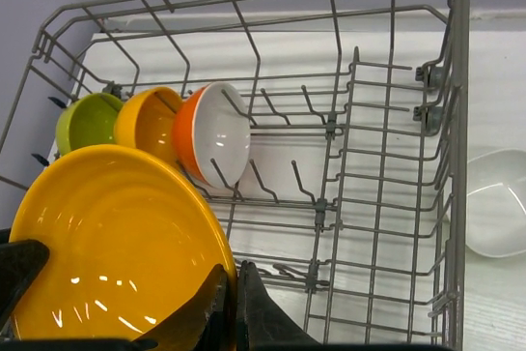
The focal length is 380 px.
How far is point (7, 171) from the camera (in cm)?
60.4
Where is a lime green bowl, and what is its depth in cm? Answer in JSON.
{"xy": [89, 122], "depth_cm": 47.5}
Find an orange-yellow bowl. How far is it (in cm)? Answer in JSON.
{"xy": [147, 123], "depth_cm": 43.3}
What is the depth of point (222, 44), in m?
0.559
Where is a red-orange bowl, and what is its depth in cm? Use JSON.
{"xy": [219, 132], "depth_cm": 43.7}
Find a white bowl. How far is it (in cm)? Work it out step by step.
Position in the image: (509, 202)
Edges: (511, 149), (511, 256)
Apparent size = 256 - 149 = 107 px
True size ≈ 10.8 cm
Depth = focal length * true size / apparent size = 380 * 10.8 / 107 = 38.4 cm
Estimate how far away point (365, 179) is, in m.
0.433
